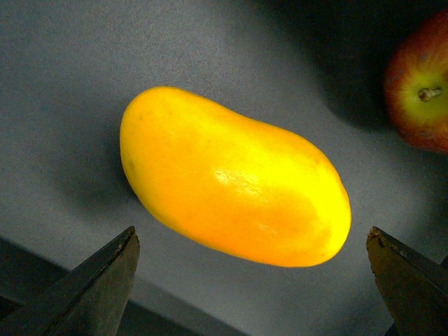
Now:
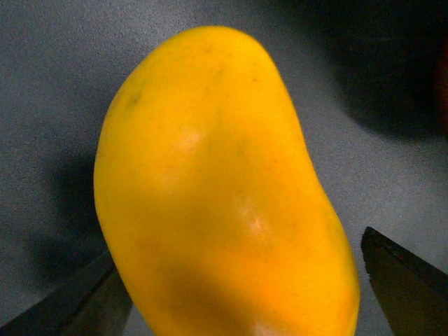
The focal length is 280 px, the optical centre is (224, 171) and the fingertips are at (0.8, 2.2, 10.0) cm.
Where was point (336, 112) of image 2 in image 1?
[318, 103]
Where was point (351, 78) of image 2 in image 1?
[329, 80]
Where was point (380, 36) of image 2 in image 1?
[349, 54]
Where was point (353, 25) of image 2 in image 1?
[330, 44]
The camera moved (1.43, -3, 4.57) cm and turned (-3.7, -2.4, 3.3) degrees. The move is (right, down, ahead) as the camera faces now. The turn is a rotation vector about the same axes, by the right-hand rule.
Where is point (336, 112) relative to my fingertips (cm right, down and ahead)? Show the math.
Same point in image 1: (318, 103)
Lens distortion: small
Corrected for the turn = (318, 103) rotated by (3.7, 2.4, -3.3) degrees = (328, 76)
Parallax in y = 76 - 112 = -36 px
Pixels from centre = 76 - 171 = -95 px
Depth = (focal length * move down - pixels from centre * move ahead) / parallax = (280 * (-3) - (-95) * 4.57) / (-36) = (-840 - (-434.15)) / (-36) = -405.85 / (-36) = 11.3 cm
Right of the camera = (x - centre x) * depth / focal length = (336 - 224) * 11.3 / 280 = 4.5 cm
Down from the camera = (y - centre y) * depth / focal length = (112 - 171) * 11.3 / 280 = -2.4 cm
Offset = (right, down, depth) - fingertips = (4.5, -2.4, 11.3) - (0.8, 2.2, 10.0) = (3.7, -4.6, 1.3) cm
Between the fingers? no
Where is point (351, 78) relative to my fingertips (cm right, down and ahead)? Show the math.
Same point in image 1: (329, 80)
Lens distortion: small
Corrected for the turn = (329, 80) rotated by (3.7, 2.4, -3.3) degrees = (339, 51)
Parallax in y = 51 - 78 = -27 px
Pixels from centre = 51 - 171 = -120 px
Depth = (focal length * move down - pixels from centre * move ahead) / parallax = (280 * (-3) - (-120) * 4.57) / (-27) = (-840 - (-548.4)) / (-27) = -291.6 / (-27) = 10.8 cm
Right of the camera = (x - centre x) * depth / focal length = (351 - 224) * 10.8 / 280 = 4.9 cm
Down from the camera = (y - centre y) * depth / focal length = (78 - 171) * 10.8 / 280 = -3.6 cm
Offset = (right, down, depth) - fingertips = (4.9, -3.6, 10.8) - (0.8, 2.2, 10.0) = (4.1, -5.8, 0.8) cm
Between the fingers? no
